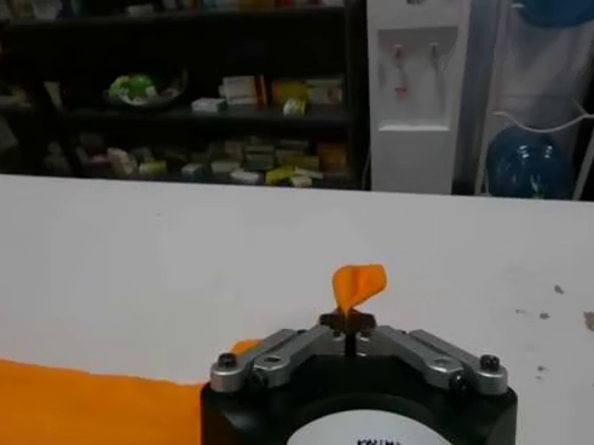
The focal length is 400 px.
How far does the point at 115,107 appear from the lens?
72.40 inches

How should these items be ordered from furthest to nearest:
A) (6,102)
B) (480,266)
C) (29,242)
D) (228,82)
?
(6,102), (228,82), (29,242), (480,266)

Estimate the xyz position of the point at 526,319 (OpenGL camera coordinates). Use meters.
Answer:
(0.160, -0.068, -0.262)

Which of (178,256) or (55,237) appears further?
(55,237)

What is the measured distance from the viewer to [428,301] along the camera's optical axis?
0.288 metres

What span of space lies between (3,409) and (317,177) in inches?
60.36

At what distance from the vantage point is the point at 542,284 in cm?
28.4

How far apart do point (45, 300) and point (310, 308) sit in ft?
0.756

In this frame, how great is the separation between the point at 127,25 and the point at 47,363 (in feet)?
6.264

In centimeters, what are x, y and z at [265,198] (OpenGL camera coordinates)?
(-3.3, 2.6, -43.7)

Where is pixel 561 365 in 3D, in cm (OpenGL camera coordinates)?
(16.4, -8.9, -23.1)

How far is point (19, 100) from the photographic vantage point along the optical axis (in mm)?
2126

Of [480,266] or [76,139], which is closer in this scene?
[480,266]

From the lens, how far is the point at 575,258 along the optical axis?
11.84 inches

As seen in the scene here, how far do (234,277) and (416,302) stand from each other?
0.500ft

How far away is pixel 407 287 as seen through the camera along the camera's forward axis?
30.4 centimetres

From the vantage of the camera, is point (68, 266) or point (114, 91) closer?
point (68, 266)

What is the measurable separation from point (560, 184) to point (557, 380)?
1309mm

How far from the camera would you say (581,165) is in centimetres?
130.6

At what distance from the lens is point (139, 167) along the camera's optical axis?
204.3 centimetres

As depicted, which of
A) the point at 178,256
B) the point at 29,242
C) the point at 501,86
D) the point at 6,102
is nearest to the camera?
the point at 178,256

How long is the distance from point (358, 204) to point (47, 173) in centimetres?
237.8

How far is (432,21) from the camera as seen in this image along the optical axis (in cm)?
111.8
